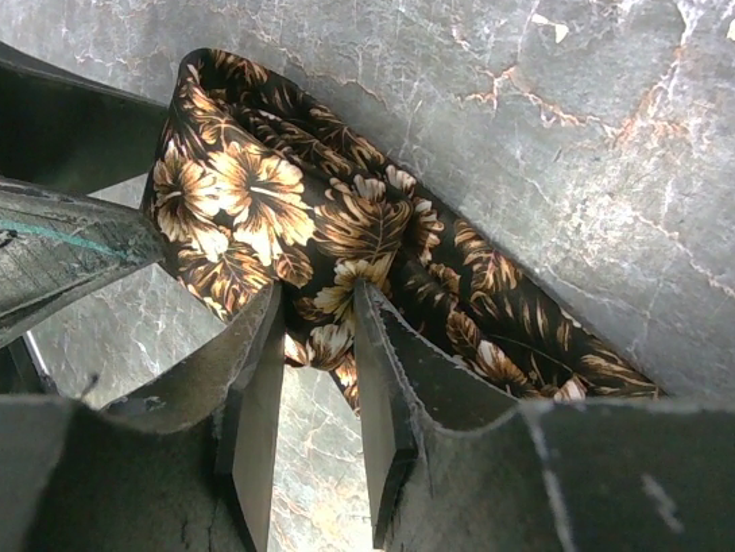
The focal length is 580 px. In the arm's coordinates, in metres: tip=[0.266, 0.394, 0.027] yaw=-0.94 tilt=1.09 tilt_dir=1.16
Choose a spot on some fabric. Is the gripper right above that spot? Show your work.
Fabric: pixel (278, 201)
Going straight down, the gripper lands at: (367, 289)
Gap right in the picture ≈ 0.003 m
Gap up in the picture ≈ 0.024 m
Picture right, in the arm's axes = (cos(yaw), sin(yaw)) = (cos(-0.94), sin(-0.94)) = (0.590, -0.808)
Picture up, in the arm's axes = (-sin(yaw), cos(yaw)) = (0.808, 0.590)
Move = gap right × picture right + gap up × picture up = 0.003 × (0.590, -0.808) + 0.024 × (0.808, 0.590) = (0.021, 0.012) m
Goal = tip + move = (0.266, 0.394) + (0.021, 0.012) = (0.287, 0.406) m
Length of the move = √(0.021² + 0.012²) = 0.024 m
Lined up (within 0.02 m)? 0.024 ≥ 0.02, so no
